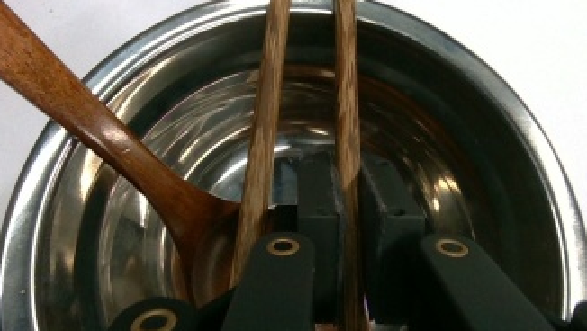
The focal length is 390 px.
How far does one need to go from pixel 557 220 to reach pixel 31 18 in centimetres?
19.6

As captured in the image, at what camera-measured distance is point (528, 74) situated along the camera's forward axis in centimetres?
16.9

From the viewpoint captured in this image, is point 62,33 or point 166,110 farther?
point 62,33

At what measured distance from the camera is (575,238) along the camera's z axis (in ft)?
0.312

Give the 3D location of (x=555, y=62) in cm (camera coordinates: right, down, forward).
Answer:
(12.0, -4.7, 17.3)

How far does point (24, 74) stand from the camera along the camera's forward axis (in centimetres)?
8.5

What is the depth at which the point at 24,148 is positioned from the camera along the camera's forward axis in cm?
14.3

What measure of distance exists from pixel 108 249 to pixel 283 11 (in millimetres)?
75

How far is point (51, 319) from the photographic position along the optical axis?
8.5 cm

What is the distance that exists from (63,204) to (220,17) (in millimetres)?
62

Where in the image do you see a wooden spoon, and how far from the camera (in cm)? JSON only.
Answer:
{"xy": [62, 105], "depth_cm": 8.8}

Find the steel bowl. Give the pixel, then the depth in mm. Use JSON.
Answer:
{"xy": [501, 121], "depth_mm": 106}

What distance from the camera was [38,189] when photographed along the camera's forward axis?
0.293ft

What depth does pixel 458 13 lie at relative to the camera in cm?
17.6

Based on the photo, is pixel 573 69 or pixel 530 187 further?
pixel 573 69

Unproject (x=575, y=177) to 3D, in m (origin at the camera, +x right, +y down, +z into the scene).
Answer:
(0.116, 0.005, 0.156)

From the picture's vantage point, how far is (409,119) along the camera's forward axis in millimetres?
125

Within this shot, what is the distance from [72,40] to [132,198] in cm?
8.5
